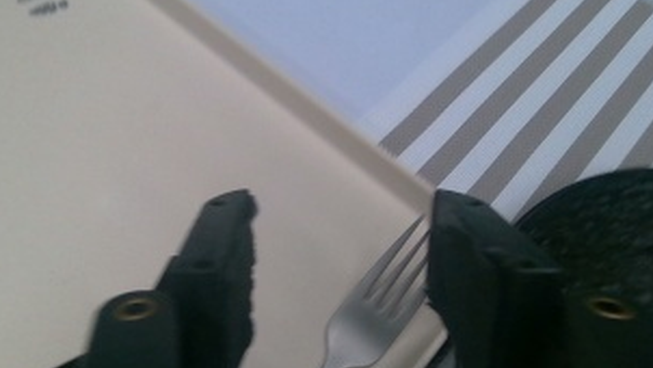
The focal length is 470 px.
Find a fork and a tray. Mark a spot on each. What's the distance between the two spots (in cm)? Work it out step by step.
Fork: at (379, 308), depth ≈ 18.5 cm
Tray: at (59, 109), depth ≈ 22.1 cm
Offset in the image plane ≈ 16.8 cm
Depth offset = 22.1 - 18.5 = 3.6 cm
Straight-line distance = √(offset in the image plane² + depth offset²) = √(16.8² + 3.6²) = 17.2 cm
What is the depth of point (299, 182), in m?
0.209
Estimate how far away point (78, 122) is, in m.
0.218
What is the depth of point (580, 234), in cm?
18.7
